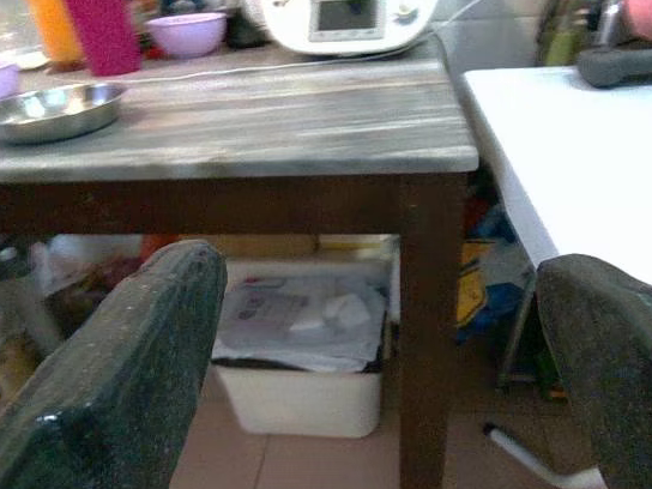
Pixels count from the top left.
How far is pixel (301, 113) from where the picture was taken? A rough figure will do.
54 centimetres
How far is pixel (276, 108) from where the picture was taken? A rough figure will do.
56 centimetres
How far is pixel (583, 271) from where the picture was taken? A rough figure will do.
9 centimetres
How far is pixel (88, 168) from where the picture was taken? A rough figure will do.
46 centimetres
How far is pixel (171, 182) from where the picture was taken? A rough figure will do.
46 centimetres
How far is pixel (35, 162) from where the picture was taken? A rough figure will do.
47 centimetres
